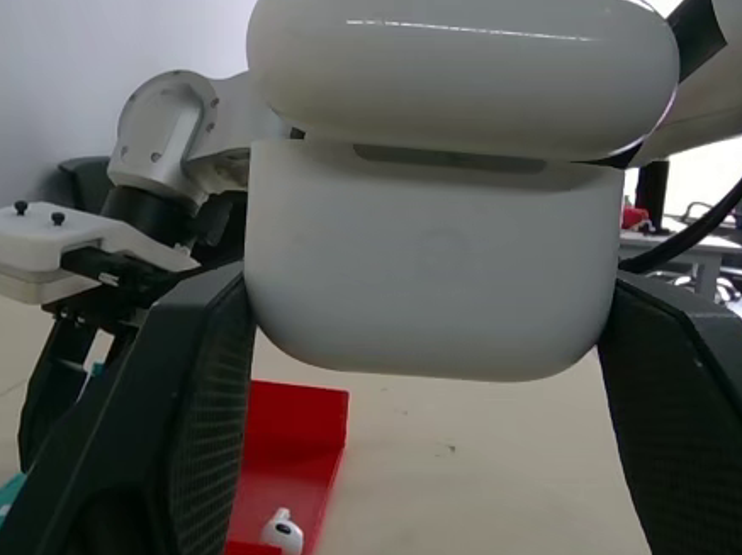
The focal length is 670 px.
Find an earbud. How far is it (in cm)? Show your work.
Location: (281, 532)
Edge pixels: (269, 522), (302, 545)
Apparent span = sqrt((302 - 269)^2 + (545 - 522)^2) = 40 px
True span ≈ 1.7 cm
Distance = focal length * true span / apparent span = 670 * 1.7 / 40 = 28.5 cm
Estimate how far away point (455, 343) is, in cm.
8.8
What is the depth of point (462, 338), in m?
0.088
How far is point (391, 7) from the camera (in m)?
0.073
